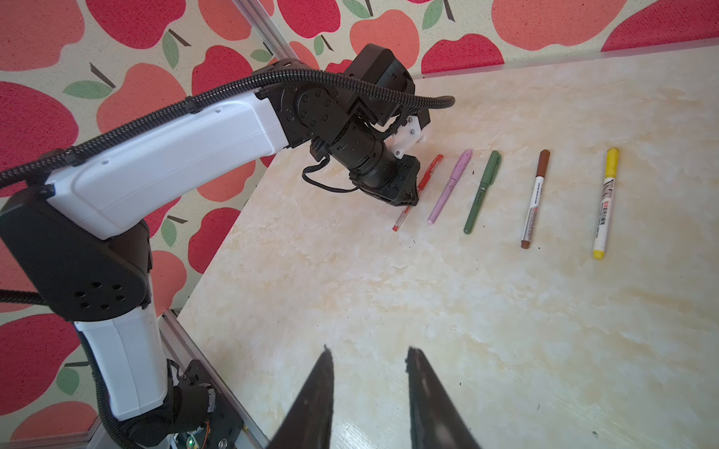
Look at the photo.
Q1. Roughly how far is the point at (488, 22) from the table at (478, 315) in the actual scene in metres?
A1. 0.489 m

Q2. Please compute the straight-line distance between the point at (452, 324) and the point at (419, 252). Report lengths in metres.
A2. 0.110 m

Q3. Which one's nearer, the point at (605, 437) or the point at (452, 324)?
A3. The point at (605, 437)

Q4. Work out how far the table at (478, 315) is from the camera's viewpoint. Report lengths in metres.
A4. 0.338 m

